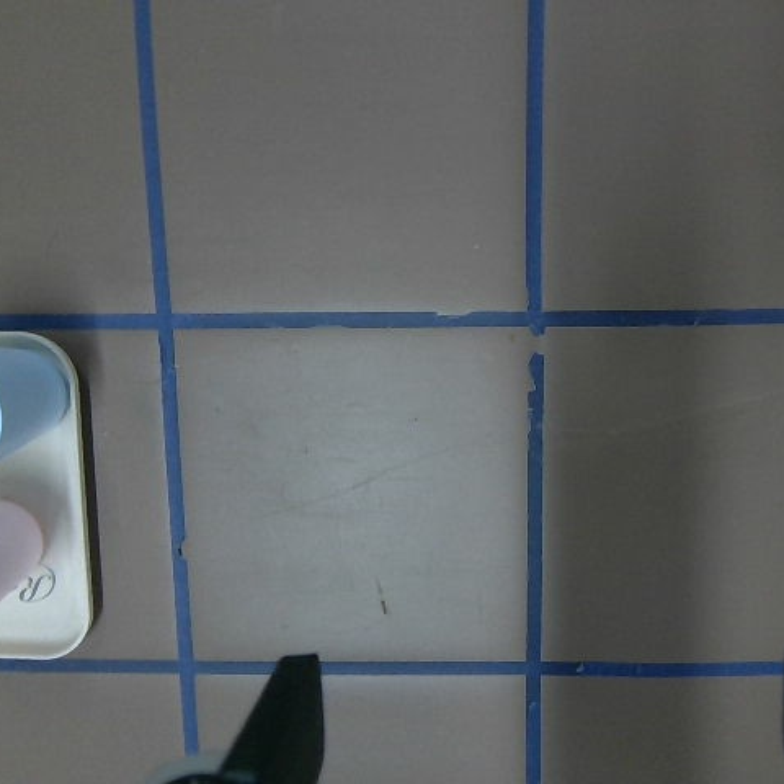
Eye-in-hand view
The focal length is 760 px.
Getting the TCP in line with the light blue cup takes 11.3 inches left and 1.2 inches up.
The along-axis distance from the fingertips to the light blue cup works out to 10.9 inches.
